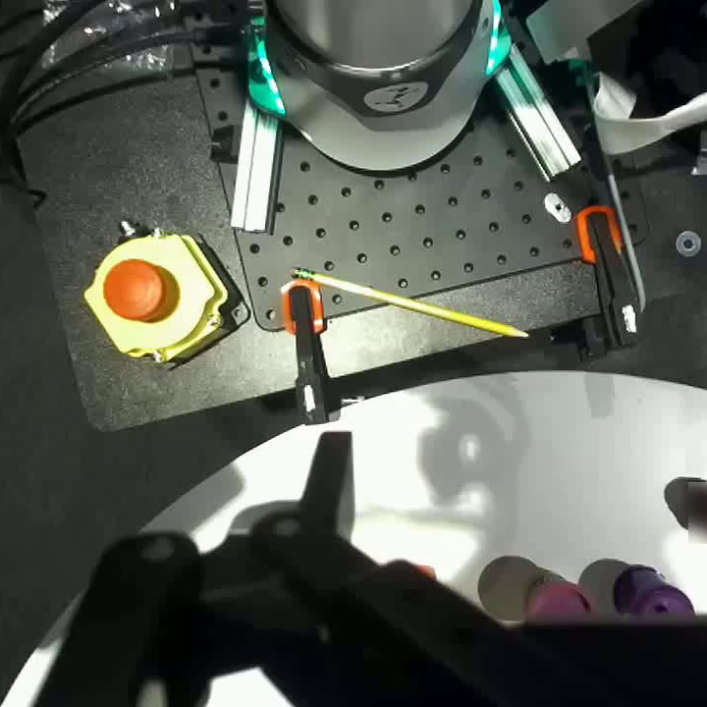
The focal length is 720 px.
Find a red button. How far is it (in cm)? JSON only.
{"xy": [150, 296], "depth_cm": 45.8}
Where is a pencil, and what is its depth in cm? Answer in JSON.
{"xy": [419, 306], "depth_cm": 53.5}
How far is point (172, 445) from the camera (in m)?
1.348
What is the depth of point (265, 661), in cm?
11.6
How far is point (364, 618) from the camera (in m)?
0.088
